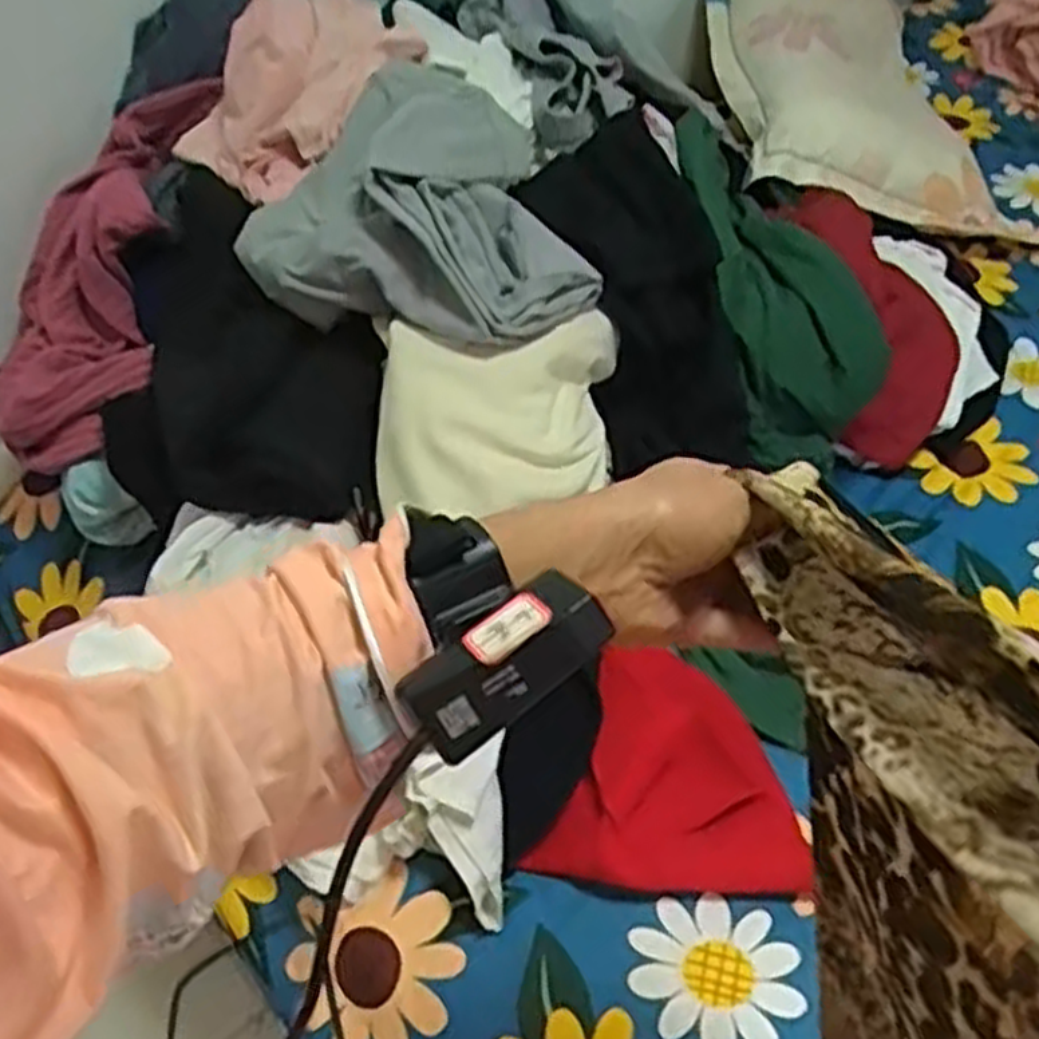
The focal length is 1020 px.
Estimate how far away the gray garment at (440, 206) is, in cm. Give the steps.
Opposite edges: (356, 101), (592, 309)
Actual size ~ 27.7 cm
Size in pixels = sqrt((592 - 356)**2 + (309 - 101)**2) = 315 px
Depth = focal length * actual size / size in pixels = 1020 * 27.7 / 315 = 89.7 cm
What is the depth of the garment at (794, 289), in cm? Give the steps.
Opposite edges: (694, 111), (783, 465)
Actual size ~ 36.7 cm
Size in pixels = sqrt((783 - 694)**2 + (465 - 111)**2) = 365 px
Depth = focal length * actual size / size in pixels = 1020 * 36.7 / 365 = 102.6 cm
